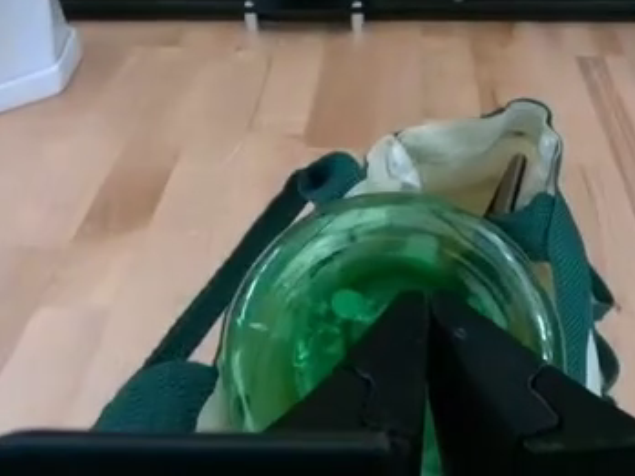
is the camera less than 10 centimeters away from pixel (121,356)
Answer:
no
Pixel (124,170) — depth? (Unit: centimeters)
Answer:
approx. 46.6 centimeters
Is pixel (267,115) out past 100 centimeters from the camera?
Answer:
no
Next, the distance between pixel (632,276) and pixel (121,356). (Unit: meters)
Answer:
approx. 0.315 meters
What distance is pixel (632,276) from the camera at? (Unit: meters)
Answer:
approx. 0.360 meters
